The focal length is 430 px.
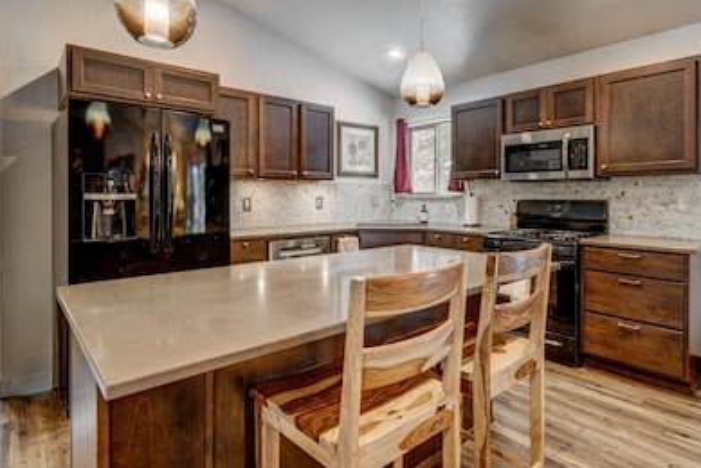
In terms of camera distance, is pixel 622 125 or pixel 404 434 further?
pixel 622 125

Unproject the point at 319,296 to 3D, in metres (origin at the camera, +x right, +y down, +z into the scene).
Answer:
(-0.10, 0.21, 1.58)

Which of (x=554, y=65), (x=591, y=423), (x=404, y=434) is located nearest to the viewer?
(x=404, y=434)

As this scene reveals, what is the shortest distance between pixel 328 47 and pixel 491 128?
1.82 metres

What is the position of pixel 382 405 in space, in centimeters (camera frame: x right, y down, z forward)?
(10, 50, 132)

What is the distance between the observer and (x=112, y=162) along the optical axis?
2.77 metres

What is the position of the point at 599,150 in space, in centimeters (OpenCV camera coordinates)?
(195, -67, 317)

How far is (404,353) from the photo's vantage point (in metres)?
1.18

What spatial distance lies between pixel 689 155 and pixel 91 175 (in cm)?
391

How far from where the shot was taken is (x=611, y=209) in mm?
3485

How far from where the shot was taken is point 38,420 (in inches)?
109

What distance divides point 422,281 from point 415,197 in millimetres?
4088

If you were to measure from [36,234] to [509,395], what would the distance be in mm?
3392

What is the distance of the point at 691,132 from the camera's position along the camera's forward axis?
2721 mm

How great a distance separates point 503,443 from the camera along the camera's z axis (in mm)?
2314

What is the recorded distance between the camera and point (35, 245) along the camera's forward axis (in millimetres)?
3124

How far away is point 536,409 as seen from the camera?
1805 millimetres

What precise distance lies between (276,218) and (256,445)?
3198 millimetres

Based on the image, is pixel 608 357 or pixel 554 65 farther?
pixel 554 65

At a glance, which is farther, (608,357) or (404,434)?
(608,357)

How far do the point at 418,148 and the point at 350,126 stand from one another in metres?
0.90

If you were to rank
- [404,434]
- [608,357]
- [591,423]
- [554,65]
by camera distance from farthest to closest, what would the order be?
1. [554,65]
2. [608,357]
3. [591,423]
4. [404,434]

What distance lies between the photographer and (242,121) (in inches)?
152
